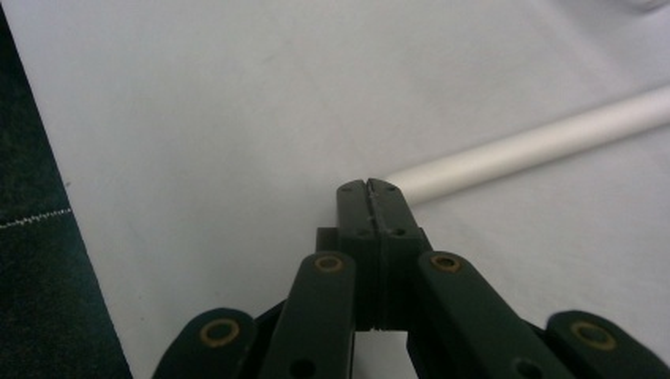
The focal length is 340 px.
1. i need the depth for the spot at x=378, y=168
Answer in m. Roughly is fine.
0.13 metres
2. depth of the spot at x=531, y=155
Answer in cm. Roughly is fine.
13 centimetres
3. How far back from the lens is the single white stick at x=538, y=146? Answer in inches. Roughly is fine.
5 inches
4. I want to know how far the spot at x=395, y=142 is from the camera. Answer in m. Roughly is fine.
0.13 metres
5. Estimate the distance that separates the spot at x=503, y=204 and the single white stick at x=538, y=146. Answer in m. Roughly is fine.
0.03 metres
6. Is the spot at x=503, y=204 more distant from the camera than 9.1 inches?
no
